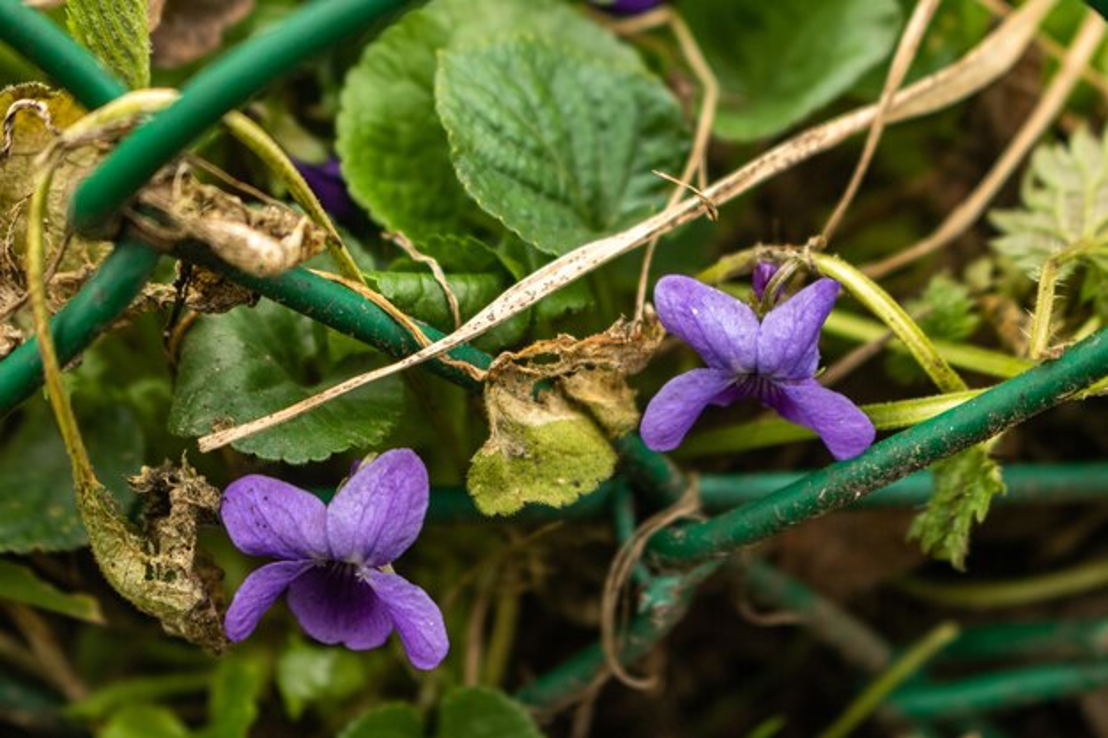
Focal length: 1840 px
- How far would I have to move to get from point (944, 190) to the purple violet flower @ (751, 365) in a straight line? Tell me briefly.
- Best guess: 8.8 centimeters.
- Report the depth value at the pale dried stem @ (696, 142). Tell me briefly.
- About 19.0 centimeters from the camera.
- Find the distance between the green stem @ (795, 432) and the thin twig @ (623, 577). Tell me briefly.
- The distance is about 2.1 centimeters.
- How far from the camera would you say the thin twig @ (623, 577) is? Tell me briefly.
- Approximately 17.1 centimeters.
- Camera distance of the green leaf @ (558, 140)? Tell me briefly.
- Approximately 18.0 centimeters.
